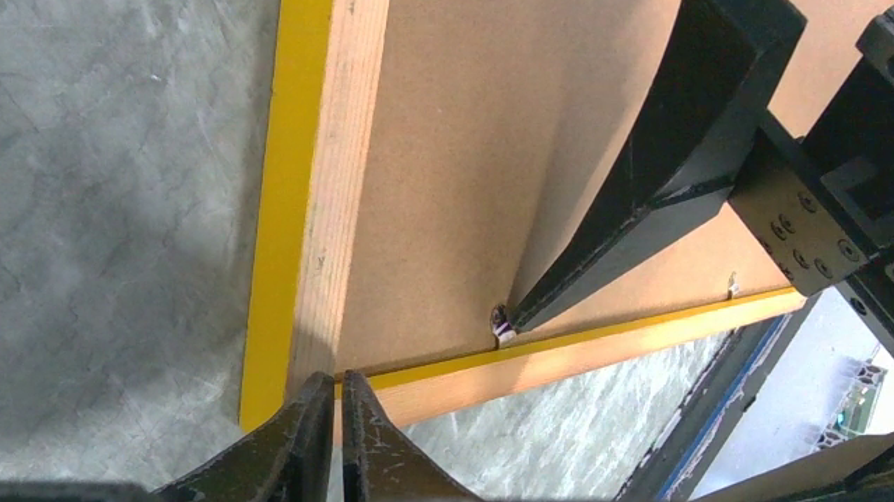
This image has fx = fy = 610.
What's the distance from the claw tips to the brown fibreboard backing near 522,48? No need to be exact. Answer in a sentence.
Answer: The Euclidean distance from the gripper fingertips to the brown fibreboard backing near 522,48 is 11 centimeters.
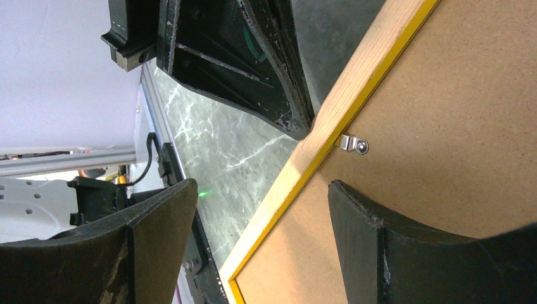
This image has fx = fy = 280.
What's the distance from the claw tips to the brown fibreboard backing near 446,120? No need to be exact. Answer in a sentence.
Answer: The Euclidean distance from the gripper fingertips to the brown fibreboard backing near 446,120 is 9 centimeters.
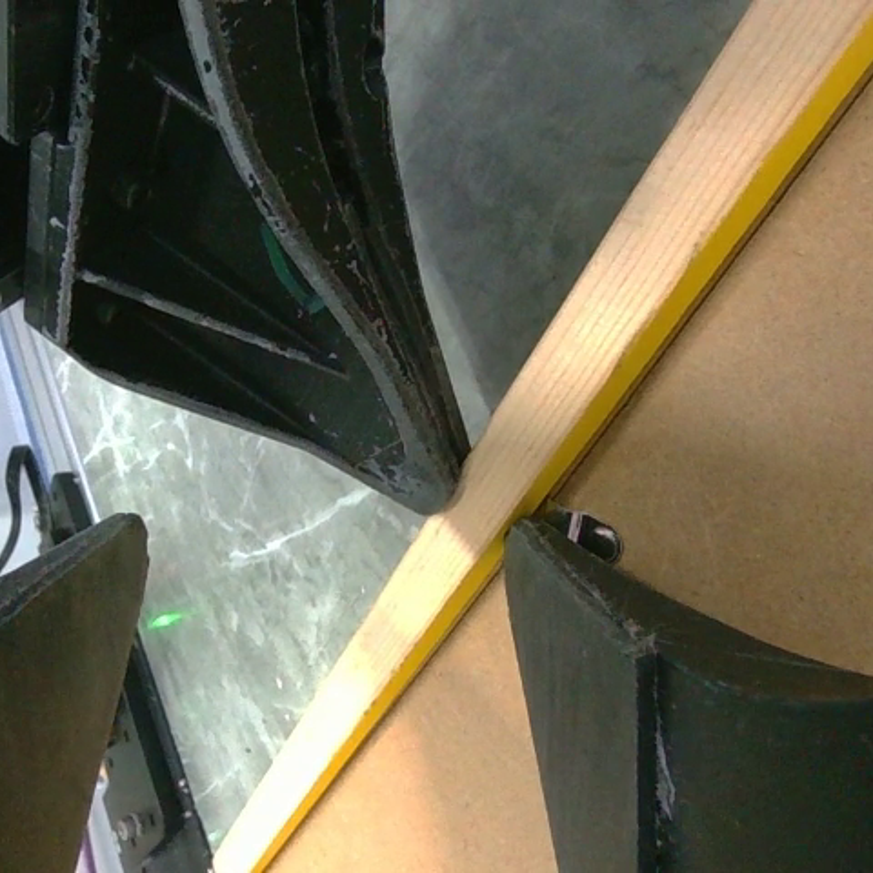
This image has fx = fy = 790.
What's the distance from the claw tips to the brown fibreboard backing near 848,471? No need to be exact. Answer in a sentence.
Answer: The Euclidean distance from the gripper fingertips to the brown fibreboard backing near 848,471 is 9 centimeters.
